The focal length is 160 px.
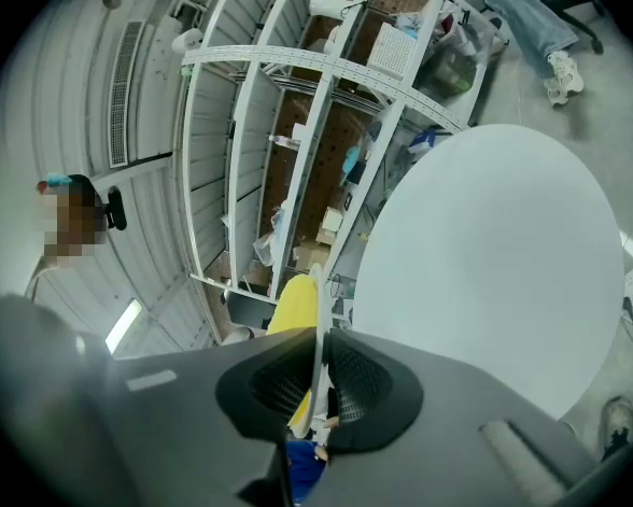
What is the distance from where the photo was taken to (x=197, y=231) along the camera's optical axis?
1.320 metres

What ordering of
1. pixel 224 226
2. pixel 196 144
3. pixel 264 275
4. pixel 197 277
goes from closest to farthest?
pixel 196 144, pixel 197 277, pixel 224 226, pixel 264 275

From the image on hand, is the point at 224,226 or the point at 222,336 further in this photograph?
the point at 222,336

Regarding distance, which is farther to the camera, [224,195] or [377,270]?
[224,195]

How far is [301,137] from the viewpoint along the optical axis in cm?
79.9

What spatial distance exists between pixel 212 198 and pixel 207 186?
0.558 ft

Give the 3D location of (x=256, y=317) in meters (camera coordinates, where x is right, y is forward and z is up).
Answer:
(-0.905, 2.298, -0.957)

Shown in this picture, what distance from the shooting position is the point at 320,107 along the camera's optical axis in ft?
2.206

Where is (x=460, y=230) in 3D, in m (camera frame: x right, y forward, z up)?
(0.196, 0.174, 0.030)

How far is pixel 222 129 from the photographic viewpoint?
3.648 feet

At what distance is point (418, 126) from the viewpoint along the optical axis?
3.273 ft

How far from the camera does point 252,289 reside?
1.753 metres

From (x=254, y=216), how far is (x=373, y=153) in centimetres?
127.1

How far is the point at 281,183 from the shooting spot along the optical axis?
1.532 meters

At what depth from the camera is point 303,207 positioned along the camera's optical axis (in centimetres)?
166.1

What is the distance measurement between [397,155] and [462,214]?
1345mm

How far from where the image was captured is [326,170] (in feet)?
4.651

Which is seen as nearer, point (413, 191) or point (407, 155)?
point (413, 191)

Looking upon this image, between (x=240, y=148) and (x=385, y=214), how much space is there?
94.0 cm

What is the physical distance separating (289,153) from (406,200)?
1.397 m

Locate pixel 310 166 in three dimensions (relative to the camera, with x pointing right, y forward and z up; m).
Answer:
(-0.058, 1.340, 0.777)

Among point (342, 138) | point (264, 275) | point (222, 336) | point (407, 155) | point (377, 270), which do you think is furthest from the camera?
point (222, 336)

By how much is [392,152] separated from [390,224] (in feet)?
4.028
